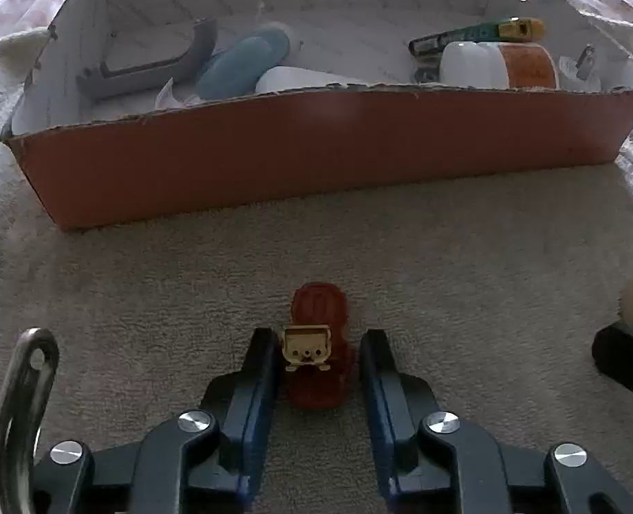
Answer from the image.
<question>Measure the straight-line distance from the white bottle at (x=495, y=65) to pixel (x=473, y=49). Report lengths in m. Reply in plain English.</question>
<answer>The estimated distance from pixel (x=473, y=49) to the white bottle at (x=495, y=65) is 0.012 metres.</answer>
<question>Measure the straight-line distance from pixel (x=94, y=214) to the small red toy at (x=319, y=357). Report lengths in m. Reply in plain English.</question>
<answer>The estimated distance from the small red toy at (x=319, y=357) to pixel (x=94, y=214) is 0.095 metres.</answer>
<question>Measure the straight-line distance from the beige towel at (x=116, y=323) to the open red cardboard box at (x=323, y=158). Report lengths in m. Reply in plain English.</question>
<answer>The estimated distance from the open red cardboard box at (x=323, y=158) to the beige towel at (x=116, y=323) is 0.088 metres.</answer>
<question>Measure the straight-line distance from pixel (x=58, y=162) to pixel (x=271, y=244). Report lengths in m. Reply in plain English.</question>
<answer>The estimated distance from pixel (x=271, y=244) to pixel (x=58, y=162) is 0.078 metres.</answer>
